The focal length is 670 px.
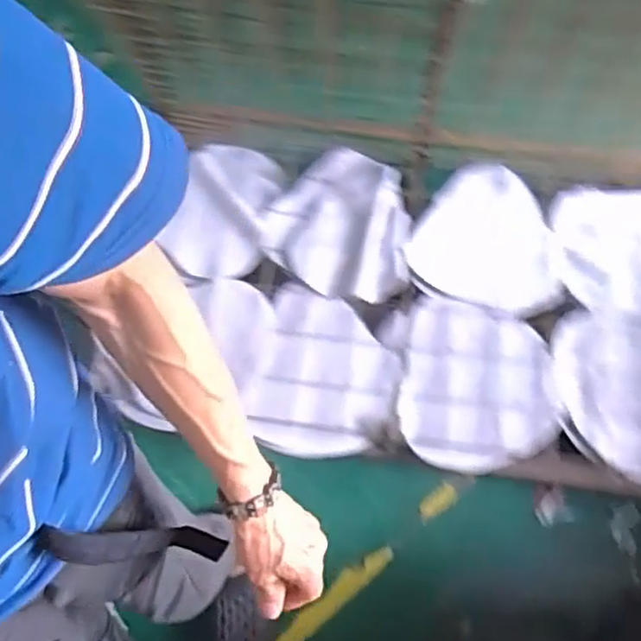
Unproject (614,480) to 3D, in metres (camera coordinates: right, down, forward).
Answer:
(0.546, 0.297, 1.237)

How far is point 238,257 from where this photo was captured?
141.1cm

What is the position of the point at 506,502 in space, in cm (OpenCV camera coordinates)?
(39.6, 38.7, 141.7)

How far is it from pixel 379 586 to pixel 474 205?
84.2 centimetres

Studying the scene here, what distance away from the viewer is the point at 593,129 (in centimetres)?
126.3

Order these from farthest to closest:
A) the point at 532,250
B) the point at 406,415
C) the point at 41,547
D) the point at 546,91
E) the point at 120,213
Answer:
the point at 532,250 → the point at 406,415 → the point at 546,91 → the point at 41,547 → the point at 120,213

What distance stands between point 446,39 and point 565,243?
60.5cm

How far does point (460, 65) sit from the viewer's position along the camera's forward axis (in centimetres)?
114.4

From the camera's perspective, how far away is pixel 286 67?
118.7 cm

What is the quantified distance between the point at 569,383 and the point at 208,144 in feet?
3.177

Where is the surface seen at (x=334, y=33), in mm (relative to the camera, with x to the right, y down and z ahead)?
(22, -451, 1046)

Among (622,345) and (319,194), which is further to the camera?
(319,194)

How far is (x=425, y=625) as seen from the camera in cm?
133.3

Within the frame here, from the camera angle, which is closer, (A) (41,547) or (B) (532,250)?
(A) (41,547)

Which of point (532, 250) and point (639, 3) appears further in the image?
point (532, 250)

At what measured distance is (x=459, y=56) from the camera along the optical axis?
1.128 m

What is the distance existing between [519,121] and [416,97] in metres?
0.204

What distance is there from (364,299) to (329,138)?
0.426 meters

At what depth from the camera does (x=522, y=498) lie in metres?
1.410

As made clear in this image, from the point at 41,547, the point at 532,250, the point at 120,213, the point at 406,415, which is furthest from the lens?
the point at 532,250

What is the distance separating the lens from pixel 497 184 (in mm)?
1482

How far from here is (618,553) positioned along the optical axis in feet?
4.325

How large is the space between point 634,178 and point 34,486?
1422mm
